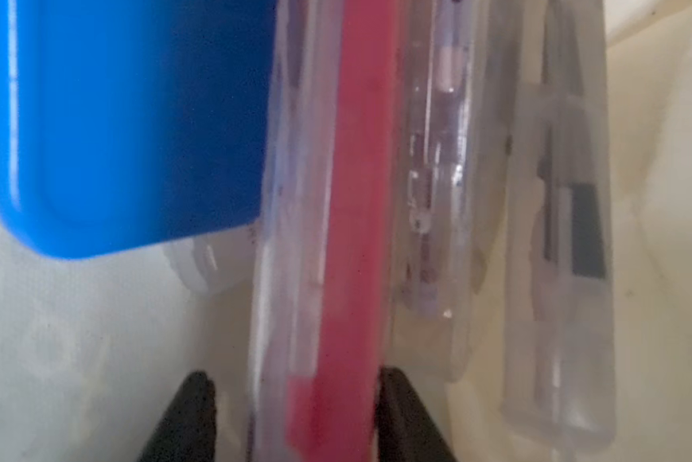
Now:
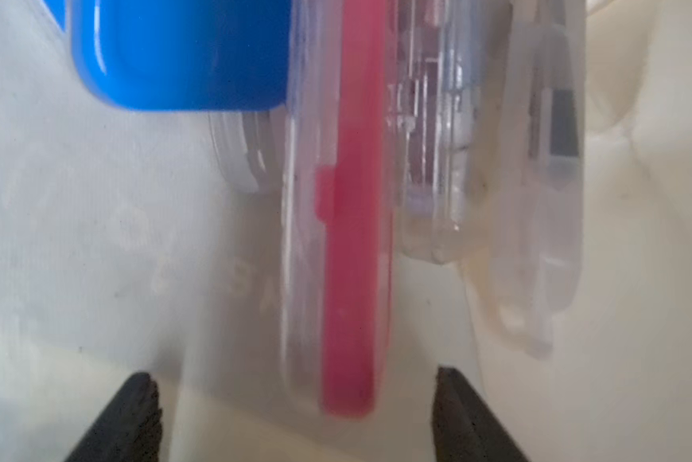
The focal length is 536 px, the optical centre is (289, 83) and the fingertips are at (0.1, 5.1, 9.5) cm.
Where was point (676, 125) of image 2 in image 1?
out of view
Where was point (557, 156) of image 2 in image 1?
[580, 277]
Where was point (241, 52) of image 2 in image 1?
[201, 170]
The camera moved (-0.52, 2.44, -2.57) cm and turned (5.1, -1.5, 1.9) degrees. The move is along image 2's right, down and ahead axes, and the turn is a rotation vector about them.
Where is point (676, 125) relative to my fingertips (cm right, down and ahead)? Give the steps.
In image 1: out of view, so can't triangulate
Depth ≈ 15.6 cm
Right of the camera = (x − centre x) × depth ÷ focal length = (676 − 289) × 15.6 ÷ 536 = 11.3 cm
Down from the camera = (y − centre y) × depth ÷ focal length = (125 − 83) × 15.6 ÷ 536 = 1.2 cm
From the fingertips = (right, down, depth) − fingertips = (11.3, 1.2, 15.6) − (0.1, 5.1, 9.5) = (11.2, -3.9, 6.1) cm
Between the fingers? no
